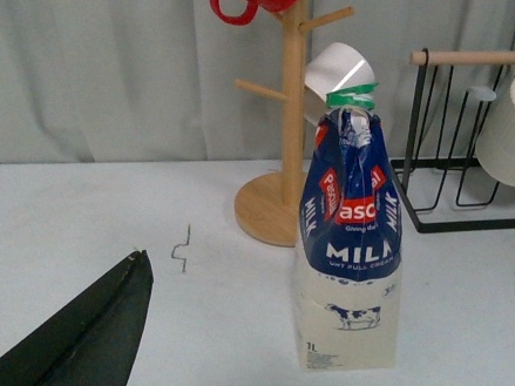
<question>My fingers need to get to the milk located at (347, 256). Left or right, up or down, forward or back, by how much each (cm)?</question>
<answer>Move 2.4 cm to the right, 12.0 cm down and 13.4 cm forward.</answer>
